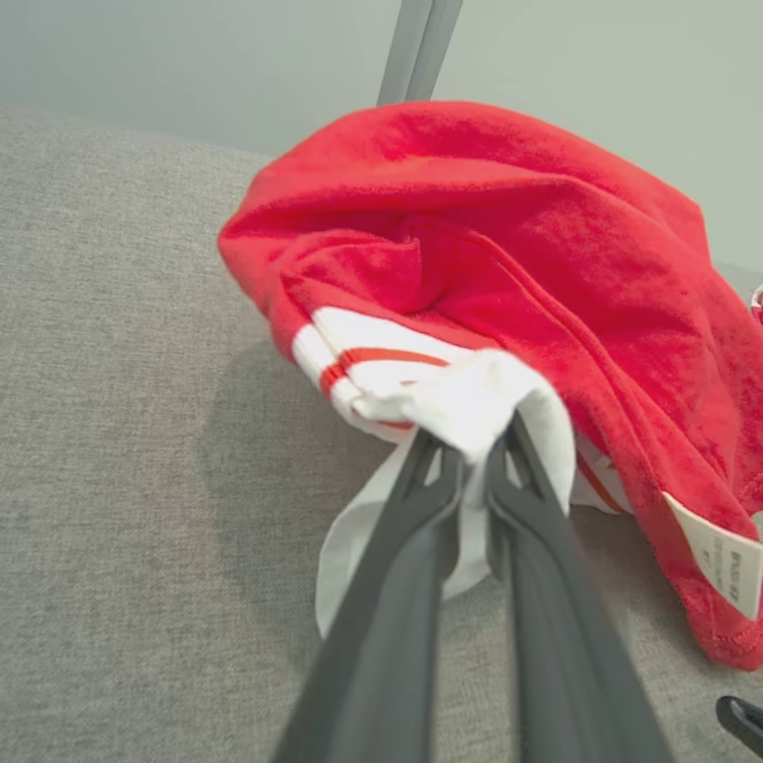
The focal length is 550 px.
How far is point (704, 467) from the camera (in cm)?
15.8
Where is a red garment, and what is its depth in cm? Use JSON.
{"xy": [443, 218], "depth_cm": 15.5}
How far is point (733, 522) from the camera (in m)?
0.157
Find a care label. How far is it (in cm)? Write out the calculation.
Pixel: (729, 557)
Edge pixels: (663, 492), (760, 588)
Apparent size = √((760 − 663)² + (588 − 492)²) = 136 px
Physical size ≈ 3.5 cm
Distance from the camera = focal length × physical size / apparent size = 550 × 3.5 / 136 = 14.2 cm
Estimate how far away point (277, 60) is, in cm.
55.1
